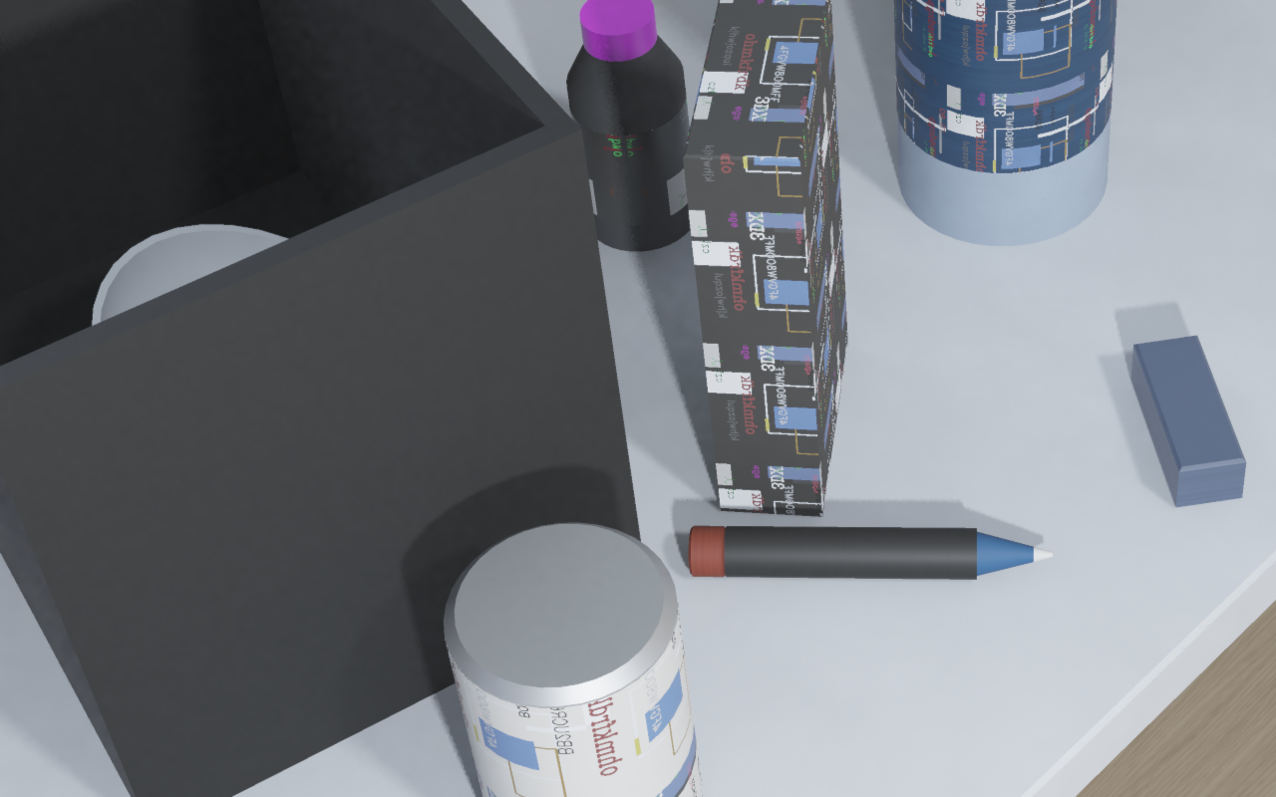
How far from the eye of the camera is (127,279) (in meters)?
0.937

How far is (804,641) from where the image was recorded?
0.900 metres

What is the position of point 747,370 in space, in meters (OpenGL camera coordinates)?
(0.039, 0.010, -0.888)

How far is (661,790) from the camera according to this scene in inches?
31.80

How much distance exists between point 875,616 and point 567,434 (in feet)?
0.458

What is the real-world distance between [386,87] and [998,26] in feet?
0.769

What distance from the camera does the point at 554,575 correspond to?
0.788 metres

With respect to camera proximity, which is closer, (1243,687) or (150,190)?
(150,190)

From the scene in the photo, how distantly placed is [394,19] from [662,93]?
0.162 metres

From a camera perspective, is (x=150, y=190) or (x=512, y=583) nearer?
(x=512, y=583)

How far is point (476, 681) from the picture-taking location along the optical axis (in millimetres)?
766

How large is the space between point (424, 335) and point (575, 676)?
11.9 centimetres

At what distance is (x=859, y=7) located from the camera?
3.786 feet

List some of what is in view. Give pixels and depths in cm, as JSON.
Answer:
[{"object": "box", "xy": [770, 251], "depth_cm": 84.4}, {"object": "bottle", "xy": [631, 125], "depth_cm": 100.3}]

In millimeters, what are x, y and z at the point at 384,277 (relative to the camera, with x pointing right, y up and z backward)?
(-78, 37, -763)

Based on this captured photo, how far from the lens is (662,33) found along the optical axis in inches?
45.45

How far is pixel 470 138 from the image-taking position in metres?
0.850

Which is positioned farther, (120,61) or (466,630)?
(120,61)
